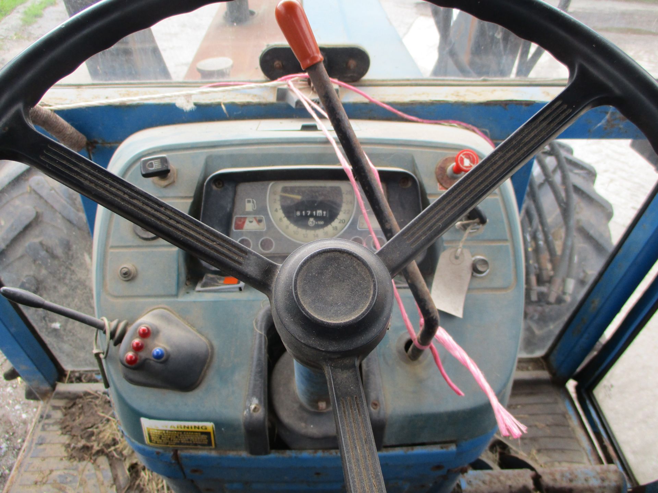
**Question:** Is the instrument cluster nearer the camera than the steering wheel hub cap at (331, 301), or is it the reverse? Format: JSON
**Answer:** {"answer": "steering wheel hub cap"}

**Question:** Is the pink string at (440, 337) nearer the camera than the steering wheel spoke at (139, 206), or is it the reverse? Format: JSON
**Answer:** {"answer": "steering wheel spoke"}

**Question:** wondering how long the instrument cluster is
Answer in inches. Format: JSON
**Answer:** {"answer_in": 10}

**Question:** The length of the steering wheel spoke at (139, 206) is what, in inches? Format: JSON
**Answer:** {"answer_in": 9}

**Question:** Could a parallel gripper set to 2in close around the steering wheel hub cap at (331, 301)? Format: JSON
**Answer:** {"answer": false}

**Question:** how far apart the pink string at (440, 337) and the instrument cluster at (300, 205)
Answer in inches. Format: JSON
**Answer:** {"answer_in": 9}

